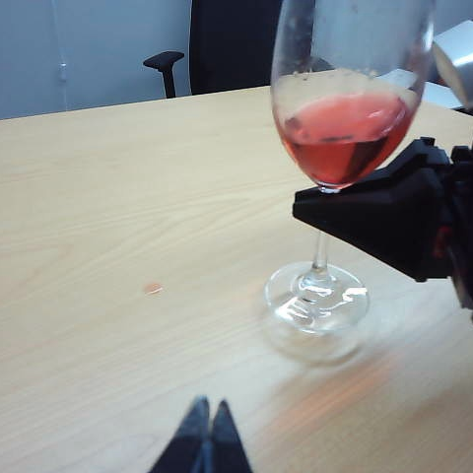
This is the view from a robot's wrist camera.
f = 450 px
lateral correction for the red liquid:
Right
